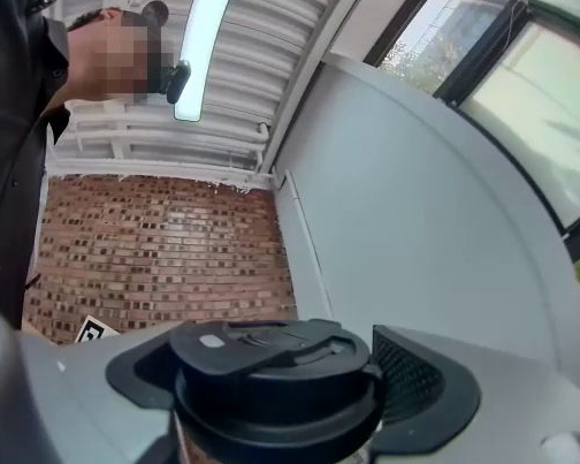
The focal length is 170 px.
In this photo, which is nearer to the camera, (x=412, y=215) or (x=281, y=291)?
(x=412, y=215)

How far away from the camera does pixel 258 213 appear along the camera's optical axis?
1.604 metres

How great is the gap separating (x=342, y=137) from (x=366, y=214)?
48.6 centimetres

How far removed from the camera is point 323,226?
1025 millimetres

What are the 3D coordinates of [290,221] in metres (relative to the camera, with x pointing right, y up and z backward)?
(0.005, 0.086, -1.431)

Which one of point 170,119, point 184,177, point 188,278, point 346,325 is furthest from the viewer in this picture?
point 184,177

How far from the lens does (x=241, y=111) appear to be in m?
1.466

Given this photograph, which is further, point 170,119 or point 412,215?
point 170,119

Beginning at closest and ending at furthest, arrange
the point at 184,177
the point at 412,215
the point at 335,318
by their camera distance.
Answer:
the point at 412,215 < the point at 335,318 < the point at 184,177

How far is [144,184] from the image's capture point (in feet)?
4.110

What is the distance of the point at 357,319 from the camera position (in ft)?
2.365

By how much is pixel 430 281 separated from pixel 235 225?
1.354 metres

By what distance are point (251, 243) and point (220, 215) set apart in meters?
0.362

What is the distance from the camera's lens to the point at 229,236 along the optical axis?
1.348m

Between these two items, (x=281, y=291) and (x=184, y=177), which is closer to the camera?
(x=281, y=291)

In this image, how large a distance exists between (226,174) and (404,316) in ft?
5.968

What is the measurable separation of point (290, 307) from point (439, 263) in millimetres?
1029

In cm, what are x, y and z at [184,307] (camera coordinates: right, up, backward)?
(-66.5, -47.5, -93.2)

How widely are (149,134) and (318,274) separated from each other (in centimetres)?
176.8

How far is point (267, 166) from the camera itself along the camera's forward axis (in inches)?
72.83

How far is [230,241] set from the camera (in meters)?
1.329

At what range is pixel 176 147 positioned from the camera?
5.196ft

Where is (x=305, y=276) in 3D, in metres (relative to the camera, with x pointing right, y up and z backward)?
(0.108, -0.307, -1.163)
